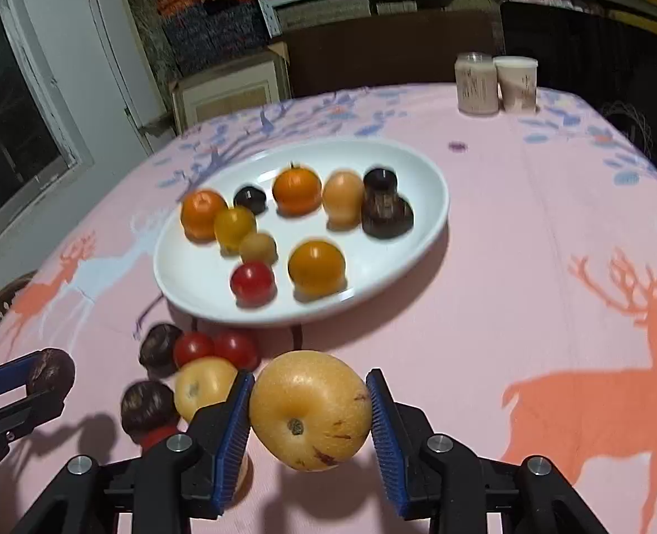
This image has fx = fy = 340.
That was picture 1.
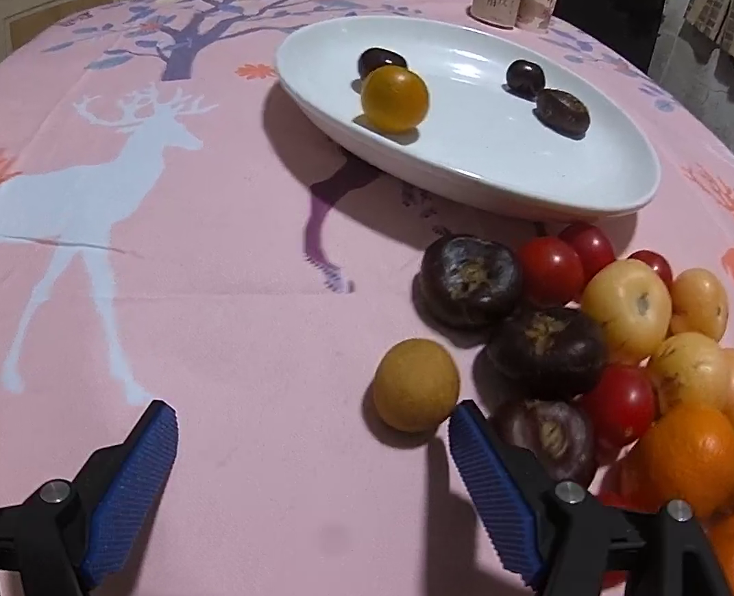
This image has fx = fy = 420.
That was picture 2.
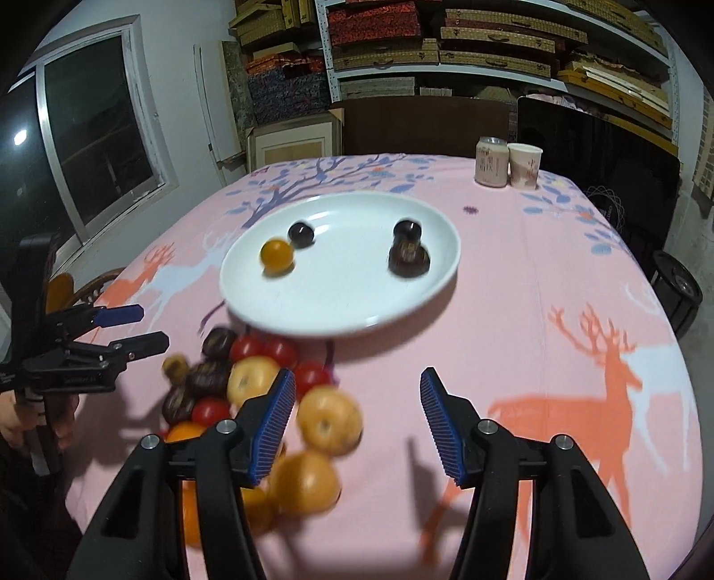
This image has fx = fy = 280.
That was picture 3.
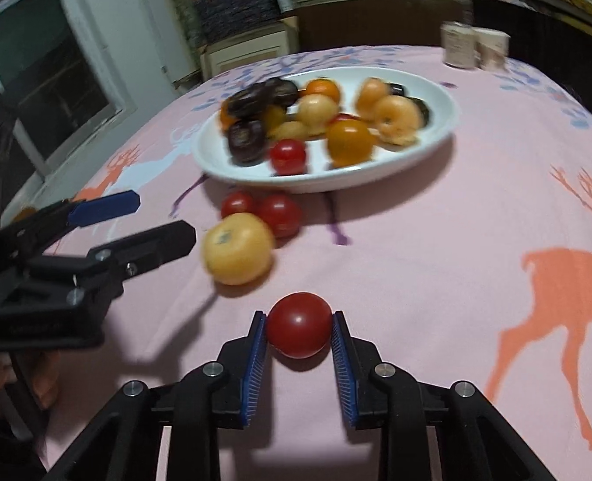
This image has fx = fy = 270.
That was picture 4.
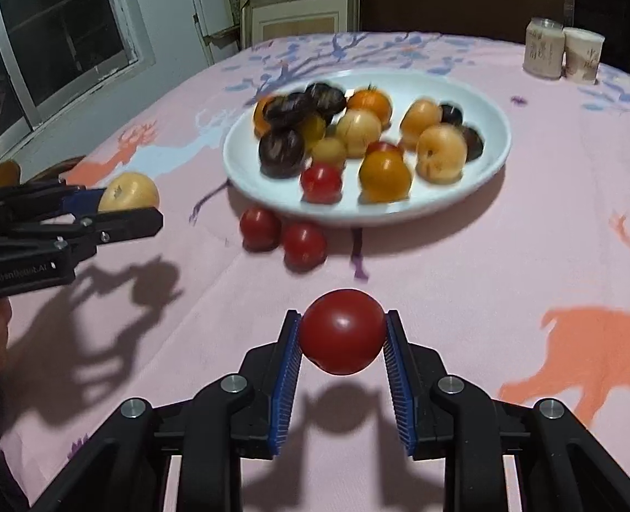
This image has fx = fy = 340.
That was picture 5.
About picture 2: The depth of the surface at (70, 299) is 136 mm.
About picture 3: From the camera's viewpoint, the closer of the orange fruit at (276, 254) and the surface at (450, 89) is the orange fruit at (276, 254).
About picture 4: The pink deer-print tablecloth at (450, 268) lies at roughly 133 mm from the camera.
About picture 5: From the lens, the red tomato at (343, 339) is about 105 mm away.
